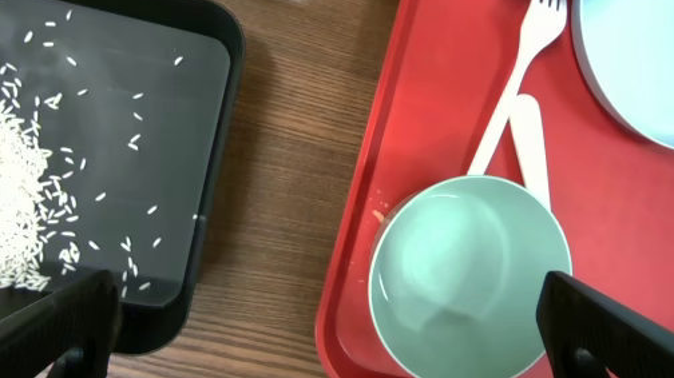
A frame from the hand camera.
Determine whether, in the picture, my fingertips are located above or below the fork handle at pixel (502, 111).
below

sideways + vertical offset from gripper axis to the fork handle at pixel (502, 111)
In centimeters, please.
11.3 centimeters right; 3.7 centimeters down

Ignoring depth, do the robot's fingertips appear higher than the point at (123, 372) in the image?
yes

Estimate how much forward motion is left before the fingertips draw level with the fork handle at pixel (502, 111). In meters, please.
0.197 meters

